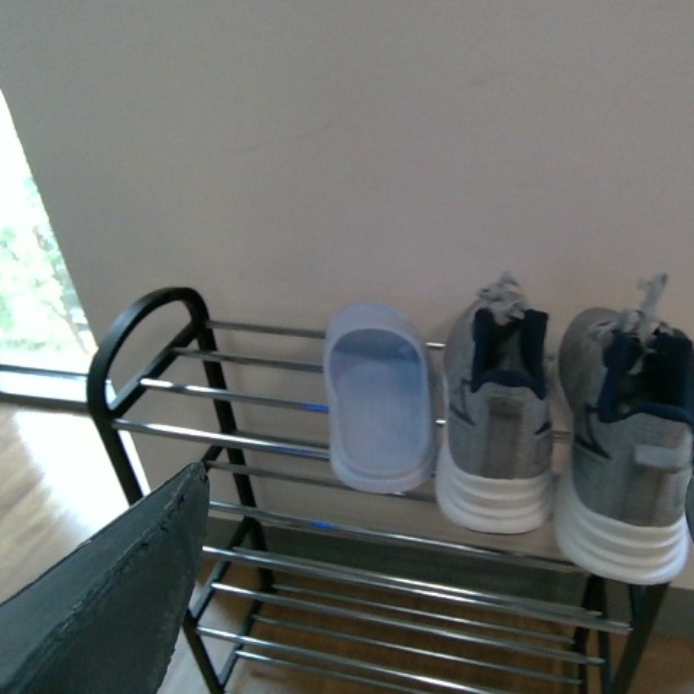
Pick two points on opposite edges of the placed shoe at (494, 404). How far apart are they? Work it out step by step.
Actual size ≈ 6.9 cm
Edges: (447, 404), (547, 404)
Size in the image = 547 - 447 = 100 px
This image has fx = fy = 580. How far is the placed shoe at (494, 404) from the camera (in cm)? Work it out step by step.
Distance = focal length × actual size / size in the image = 580 × 6.9 / 100 = 40.0 cm
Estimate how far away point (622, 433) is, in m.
0.350
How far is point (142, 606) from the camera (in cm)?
7.7
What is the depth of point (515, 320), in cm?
44.7
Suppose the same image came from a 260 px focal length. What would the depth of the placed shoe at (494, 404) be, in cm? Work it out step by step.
Distance = focal length × actual size / size in the image = 260 × 6.9 / 100 = 17.9 cm
